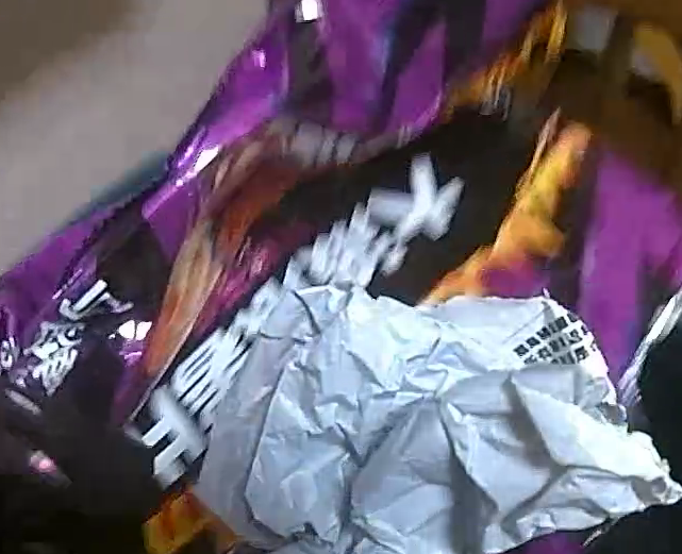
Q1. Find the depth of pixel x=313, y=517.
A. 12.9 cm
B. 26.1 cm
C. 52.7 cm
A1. A

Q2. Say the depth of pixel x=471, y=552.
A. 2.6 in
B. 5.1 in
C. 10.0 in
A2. B

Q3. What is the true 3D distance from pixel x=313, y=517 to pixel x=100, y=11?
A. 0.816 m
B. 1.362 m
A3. A

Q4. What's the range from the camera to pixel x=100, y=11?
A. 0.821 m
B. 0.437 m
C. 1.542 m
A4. A

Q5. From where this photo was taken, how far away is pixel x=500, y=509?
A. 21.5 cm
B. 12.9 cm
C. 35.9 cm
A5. B

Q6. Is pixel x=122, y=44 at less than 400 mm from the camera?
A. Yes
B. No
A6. B

